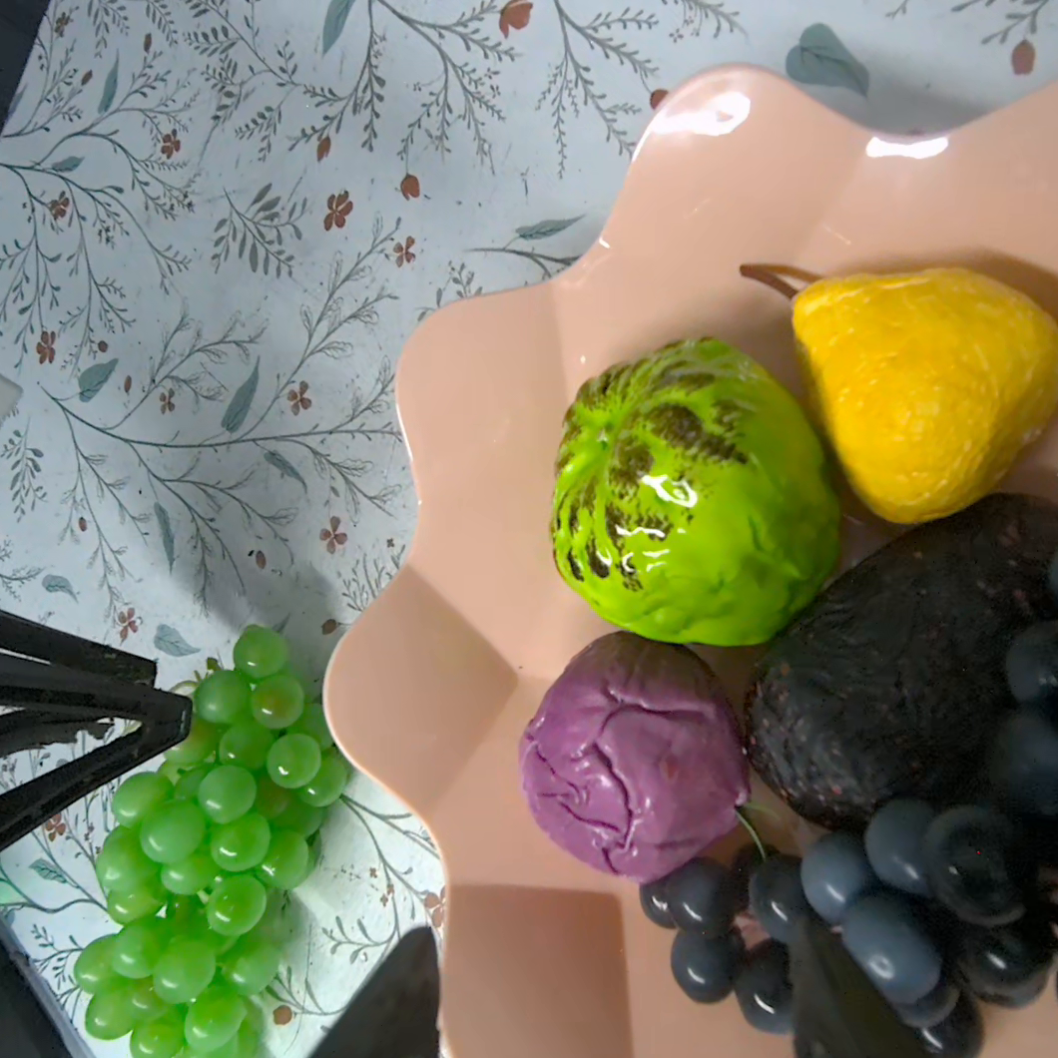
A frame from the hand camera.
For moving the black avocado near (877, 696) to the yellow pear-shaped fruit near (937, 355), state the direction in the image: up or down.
Up
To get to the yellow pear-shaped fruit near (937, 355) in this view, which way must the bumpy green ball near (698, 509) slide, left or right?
Right
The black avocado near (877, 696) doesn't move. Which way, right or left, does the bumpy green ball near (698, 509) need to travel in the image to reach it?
Right
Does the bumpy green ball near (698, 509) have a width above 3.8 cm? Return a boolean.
True
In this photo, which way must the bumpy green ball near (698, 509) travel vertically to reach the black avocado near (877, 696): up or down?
Down
